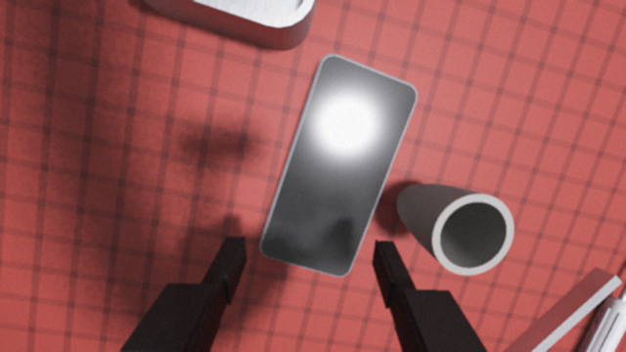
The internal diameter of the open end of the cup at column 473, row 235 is 3.7 centimetres.
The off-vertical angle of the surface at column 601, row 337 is 23 degrees.
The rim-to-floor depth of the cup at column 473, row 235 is 6.0 centimetres.
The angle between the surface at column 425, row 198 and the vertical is 4 degrees.
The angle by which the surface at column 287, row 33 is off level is 90 degrees.
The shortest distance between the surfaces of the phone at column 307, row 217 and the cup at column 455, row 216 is 1.4 centimetres.
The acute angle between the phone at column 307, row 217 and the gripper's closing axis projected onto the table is 72 degrees.
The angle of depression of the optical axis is 80 degrees.
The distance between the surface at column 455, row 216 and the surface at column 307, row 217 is 10.3 centimetres.
